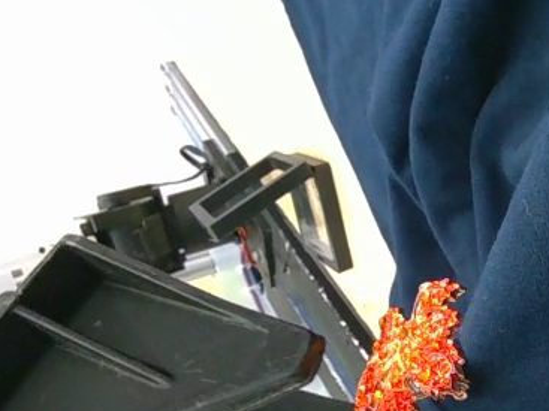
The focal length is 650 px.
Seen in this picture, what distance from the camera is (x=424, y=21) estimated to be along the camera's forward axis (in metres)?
0.184

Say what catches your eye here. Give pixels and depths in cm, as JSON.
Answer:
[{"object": "tiny orange brooch", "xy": [412, 353], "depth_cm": 14.5}]

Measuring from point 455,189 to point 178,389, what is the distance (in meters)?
0.108

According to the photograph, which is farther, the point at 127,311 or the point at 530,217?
the point at 127,311

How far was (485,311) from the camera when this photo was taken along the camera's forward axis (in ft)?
0.453

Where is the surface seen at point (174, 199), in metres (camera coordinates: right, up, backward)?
(-0.092, 0.004, -0.654)

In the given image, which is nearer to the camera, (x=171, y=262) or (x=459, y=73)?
(x=459, y=73)

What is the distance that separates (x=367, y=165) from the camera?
0.315 metres

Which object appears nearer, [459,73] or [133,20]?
[459,73]

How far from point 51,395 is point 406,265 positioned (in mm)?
142

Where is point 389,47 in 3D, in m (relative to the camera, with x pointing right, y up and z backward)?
(0.036, 0.049, -0.204)

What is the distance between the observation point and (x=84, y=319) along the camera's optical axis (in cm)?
19.0

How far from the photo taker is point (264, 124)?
51.4cm

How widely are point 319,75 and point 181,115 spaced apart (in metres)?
0.537

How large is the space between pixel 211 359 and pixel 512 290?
0.243 feet

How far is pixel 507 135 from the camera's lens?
0.190 m

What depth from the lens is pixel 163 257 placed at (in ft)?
2.083

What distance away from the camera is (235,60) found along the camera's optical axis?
1.775 feet
